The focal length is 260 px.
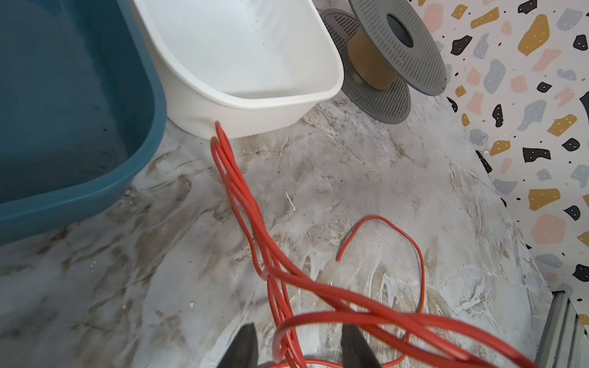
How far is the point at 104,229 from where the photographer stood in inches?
6.27

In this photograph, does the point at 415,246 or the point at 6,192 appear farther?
the point at 415,246

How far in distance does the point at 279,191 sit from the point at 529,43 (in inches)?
23.64

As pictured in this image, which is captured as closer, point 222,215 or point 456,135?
point 222,215

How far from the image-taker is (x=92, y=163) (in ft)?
0.546

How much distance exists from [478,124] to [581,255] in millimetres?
308

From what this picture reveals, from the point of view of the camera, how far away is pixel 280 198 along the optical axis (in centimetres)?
23.3

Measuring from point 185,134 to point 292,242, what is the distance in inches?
4.67

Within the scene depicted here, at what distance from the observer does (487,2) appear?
1.774 feet

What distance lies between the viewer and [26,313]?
130 millimetres

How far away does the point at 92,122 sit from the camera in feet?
0.572

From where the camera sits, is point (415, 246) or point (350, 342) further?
point (415, 246)

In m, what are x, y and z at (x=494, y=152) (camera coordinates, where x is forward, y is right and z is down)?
(0.571, 0.444, -0.064)

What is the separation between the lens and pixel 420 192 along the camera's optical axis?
0.360m

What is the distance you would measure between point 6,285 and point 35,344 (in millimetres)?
30

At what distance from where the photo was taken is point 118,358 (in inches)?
5.51

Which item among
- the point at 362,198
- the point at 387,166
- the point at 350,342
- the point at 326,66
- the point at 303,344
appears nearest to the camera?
the point at 350,342

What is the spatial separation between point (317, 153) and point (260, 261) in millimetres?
128

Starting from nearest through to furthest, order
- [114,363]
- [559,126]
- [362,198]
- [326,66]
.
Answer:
1. [114,363]
2. [326,66]
3. [362,198]
4. [559,126]

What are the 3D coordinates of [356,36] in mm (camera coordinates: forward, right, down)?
(381, 89, -197)

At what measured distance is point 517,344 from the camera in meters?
0.352

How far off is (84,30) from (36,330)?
17.2 cm

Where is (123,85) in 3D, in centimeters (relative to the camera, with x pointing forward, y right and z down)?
(16.3, -10.3, -5.5)
